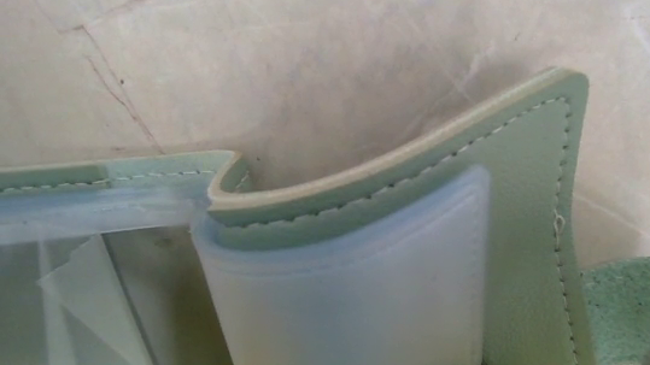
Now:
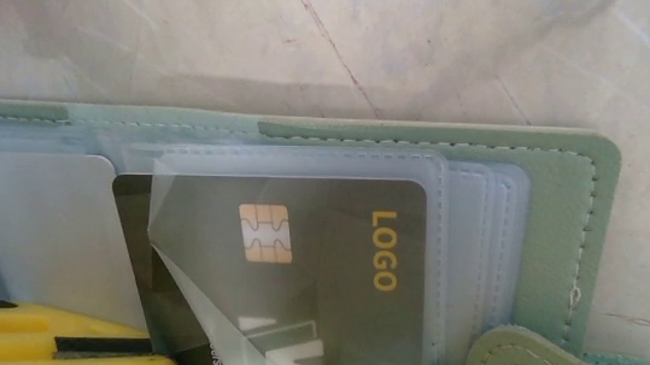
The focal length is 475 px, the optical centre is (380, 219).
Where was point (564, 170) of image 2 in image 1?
moved
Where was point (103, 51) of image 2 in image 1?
out of view
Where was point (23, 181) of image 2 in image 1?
out of view
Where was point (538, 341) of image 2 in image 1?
moved
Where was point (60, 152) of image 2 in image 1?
out of view
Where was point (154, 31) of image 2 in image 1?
out of view
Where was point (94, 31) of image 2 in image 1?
out of view
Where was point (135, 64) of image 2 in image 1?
out of view
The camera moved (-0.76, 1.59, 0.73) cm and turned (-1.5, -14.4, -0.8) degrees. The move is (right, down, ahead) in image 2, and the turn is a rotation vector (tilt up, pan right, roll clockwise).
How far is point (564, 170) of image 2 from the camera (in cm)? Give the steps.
Same point in image 1: it moved, so can't triangulate
Depth by eye: about 7.5 cm
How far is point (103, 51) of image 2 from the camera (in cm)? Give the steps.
Same point in image 1: out of view, so can't triangulate
Depth by eye: about 8.9 cm
